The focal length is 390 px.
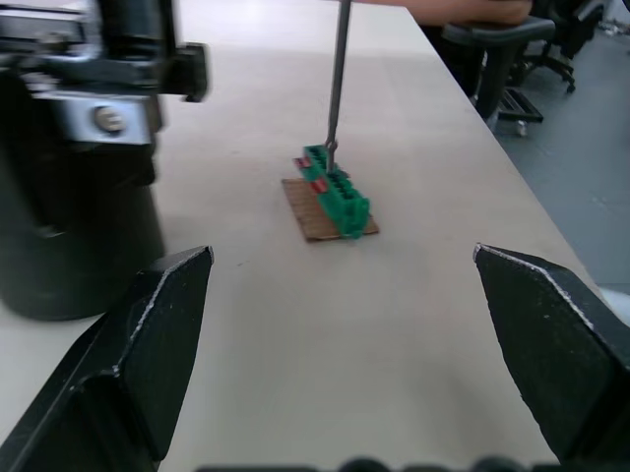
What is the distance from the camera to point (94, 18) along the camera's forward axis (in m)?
0.073

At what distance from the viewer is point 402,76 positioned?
0.990 feet

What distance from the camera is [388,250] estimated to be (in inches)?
5.44

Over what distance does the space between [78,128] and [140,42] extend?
0.021 metres

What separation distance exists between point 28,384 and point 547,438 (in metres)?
0.113

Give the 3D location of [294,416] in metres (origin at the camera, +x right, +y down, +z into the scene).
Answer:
(-0.005, 0.042, 0.090)

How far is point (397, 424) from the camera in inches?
3.54

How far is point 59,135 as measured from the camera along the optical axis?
77 millimetres

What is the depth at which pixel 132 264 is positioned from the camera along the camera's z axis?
0.113 meters

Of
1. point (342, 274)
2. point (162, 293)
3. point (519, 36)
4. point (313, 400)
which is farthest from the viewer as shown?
point (519, 36)

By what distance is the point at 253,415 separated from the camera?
0.089 m

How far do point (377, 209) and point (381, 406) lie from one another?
8.3 cm

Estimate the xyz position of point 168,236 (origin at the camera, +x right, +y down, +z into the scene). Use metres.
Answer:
(-0.052, 0.000, 0.138)

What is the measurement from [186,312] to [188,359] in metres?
0.011

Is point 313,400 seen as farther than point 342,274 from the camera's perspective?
No

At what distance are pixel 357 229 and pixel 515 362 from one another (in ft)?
0.228

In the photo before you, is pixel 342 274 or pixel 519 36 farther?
pixel 519 36

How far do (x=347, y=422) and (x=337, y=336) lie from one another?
2.4cm

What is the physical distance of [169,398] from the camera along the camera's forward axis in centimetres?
7.0

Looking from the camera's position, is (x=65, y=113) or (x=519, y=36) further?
(x=519, y=36)

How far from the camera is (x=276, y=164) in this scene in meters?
0.181

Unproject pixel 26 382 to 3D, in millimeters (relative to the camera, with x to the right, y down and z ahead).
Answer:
(-69, 35, 92)

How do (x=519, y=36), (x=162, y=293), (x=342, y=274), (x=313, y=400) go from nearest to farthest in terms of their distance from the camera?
(x=162, y=293), (x=313, y=400), (x=342, y=274), (x=519, y=36)
